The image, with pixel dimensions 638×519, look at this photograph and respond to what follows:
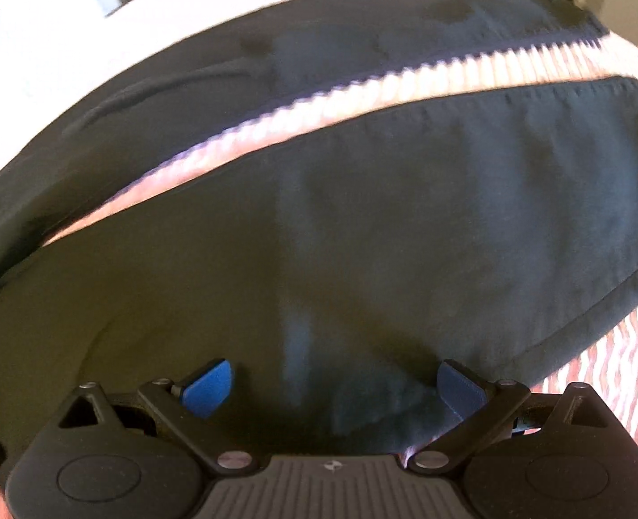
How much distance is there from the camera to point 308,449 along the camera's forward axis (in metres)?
0.158

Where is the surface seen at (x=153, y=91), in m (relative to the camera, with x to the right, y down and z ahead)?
(-0.181, -0.185, 0.299)

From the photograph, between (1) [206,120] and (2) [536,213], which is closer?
(2) [536,213]

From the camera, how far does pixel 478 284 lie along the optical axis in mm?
168

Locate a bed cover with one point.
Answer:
(619,382)

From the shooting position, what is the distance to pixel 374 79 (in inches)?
10.12

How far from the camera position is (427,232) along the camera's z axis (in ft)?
0.603

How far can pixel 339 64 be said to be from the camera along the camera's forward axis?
0.267m

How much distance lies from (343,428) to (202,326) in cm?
10.4

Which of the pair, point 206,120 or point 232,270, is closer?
point 232,270

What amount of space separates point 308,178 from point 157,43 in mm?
402

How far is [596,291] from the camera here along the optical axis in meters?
0.154

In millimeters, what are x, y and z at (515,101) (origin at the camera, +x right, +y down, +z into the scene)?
(150, -126, 206)

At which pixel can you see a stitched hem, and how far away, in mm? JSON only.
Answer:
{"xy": [619, 311], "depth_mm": 148}

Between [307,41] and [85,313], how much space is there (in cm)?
31.4

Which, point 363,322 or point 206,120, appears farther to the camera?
point 206,120

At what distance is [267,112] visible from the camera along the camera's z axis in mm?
262

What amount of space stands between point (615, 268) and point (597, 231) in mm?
28

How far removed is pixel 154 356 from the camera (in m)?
0.197
